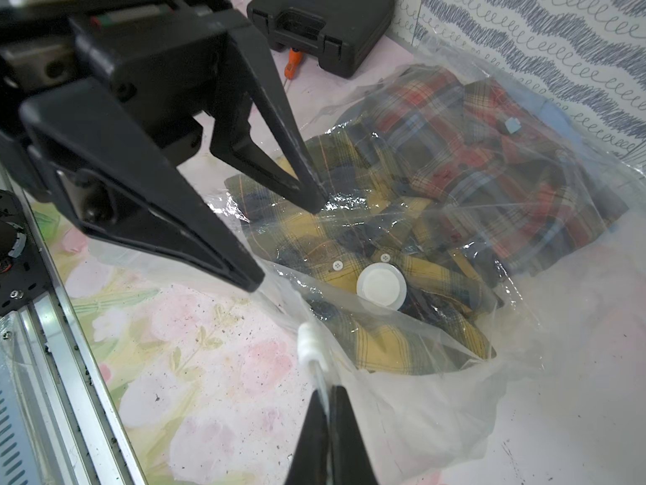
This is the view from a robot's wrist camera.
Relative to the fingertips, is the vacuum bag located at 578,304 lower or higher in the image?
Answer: higher
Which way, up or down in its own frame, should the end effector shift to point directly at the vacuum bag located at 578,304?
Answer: down
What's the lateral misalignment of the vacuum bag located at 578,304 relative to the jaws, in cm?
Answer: 32.8 centimeters right
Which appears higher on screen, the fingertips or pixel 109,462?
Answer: the fingertips
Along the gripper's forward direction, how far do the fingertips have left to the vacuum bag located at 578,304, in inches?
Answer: 9.3 inches
